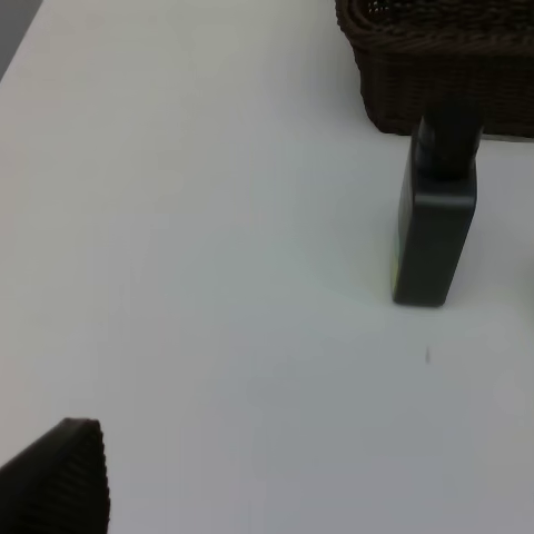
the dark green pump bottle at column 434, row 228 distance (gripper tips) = 10 inches
